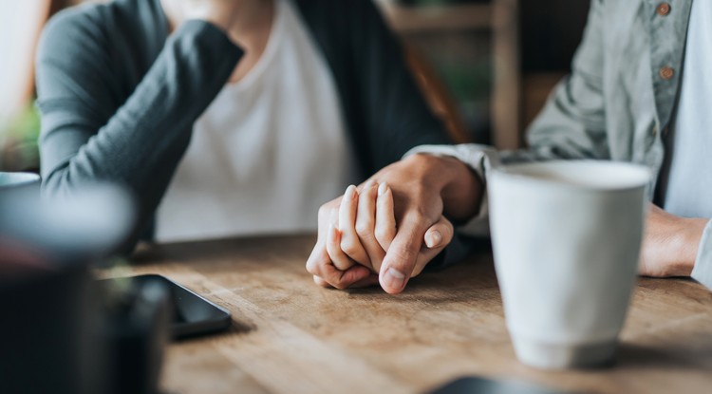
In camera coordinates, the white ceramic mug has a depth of 57 cm.
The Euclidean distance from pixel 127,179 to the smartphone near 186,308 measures 28 cm.
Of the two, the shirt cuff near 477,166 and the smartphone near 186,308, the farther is the shirt cuff.
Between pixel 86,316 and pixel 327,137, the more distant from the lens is pixel 327,137.
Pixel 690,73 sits 94 cm from the camera.
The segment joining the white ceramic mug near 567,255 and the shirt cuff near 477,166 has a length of 32 cm.
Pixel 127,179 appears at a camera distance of 94 cm.
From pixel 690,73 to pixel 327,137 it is 48 cm.
